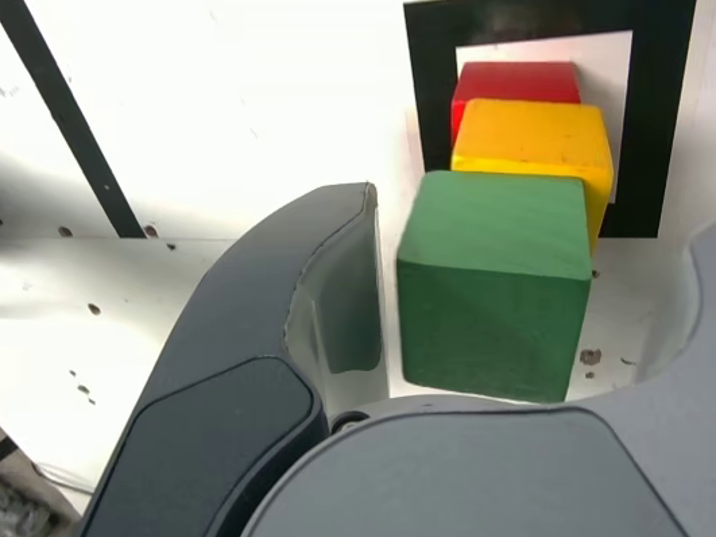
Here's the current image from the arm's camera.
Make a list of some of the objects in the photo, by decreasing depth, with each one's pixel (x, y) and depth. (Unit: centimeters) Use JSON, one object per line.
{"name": "red cube", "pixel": [533, 81], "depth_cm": 17.9}
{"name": "yellow cube", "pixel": [530, 138], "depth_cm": 14.2}
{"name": "green cube", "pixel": [494, 271], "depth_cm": 10.5}

